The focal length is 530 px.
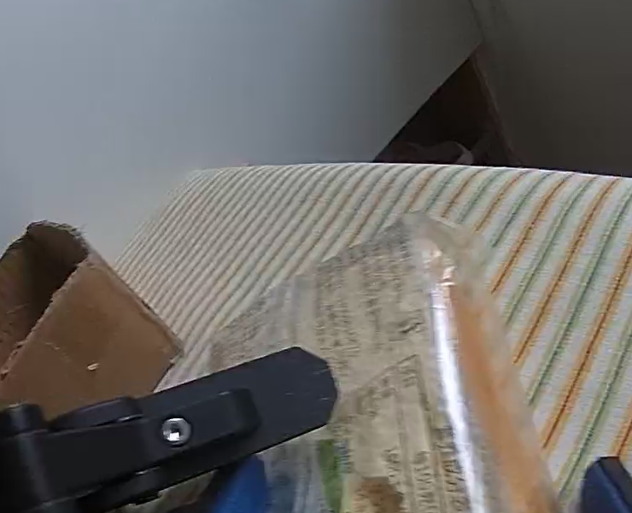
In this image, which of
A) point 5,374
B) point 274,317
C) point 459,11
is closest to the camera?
point 274,317

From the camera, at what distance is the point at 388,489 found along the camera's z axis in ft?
0.292

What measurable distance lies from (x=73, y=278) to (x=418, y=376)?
14.0 centimetres

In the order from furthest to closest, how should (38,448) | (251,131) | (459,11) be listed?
(459,11) > (251,131) > (38,448)

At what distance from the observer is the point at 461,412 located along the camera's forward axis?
0.093 meters

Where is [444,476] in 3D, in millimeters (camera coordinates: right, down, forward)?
(22, 39, 85)

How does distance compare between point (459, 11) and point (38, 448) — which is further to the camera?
point (459, 11)

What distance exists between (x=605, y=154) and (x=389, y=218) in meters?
0.535

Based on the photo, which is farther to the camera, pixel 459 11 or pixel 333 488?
pixel 459 11

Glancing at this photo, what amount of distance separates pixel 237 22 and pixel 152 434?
0.392 m

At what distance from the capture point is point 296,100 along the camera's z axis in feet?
1.489

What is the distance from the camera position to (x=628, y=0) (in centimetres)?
43.3

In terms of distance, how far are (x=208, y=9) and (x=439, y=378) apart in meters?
0.375

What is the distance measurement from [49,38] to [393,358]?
0.333m

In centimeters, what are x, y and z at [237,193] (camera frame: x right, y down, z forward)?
(-4.6, -3.7, 30.2)

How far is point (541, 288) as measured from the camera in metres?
0.147

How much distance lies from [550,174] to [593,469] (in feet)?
0.401

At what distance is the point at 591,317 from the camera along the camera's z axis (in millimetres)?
131

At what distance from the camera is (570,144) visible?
637 mm

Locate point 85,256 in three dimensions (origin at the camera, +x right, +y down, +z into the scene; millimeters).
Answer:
(-96, -2, 205)

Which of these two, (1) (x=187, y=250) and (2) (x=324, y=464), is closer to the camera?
(2) (x=324, y=464)

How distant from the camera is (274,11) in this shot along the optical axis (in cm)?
42.1

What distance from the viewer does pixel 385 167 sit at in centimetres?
23.9
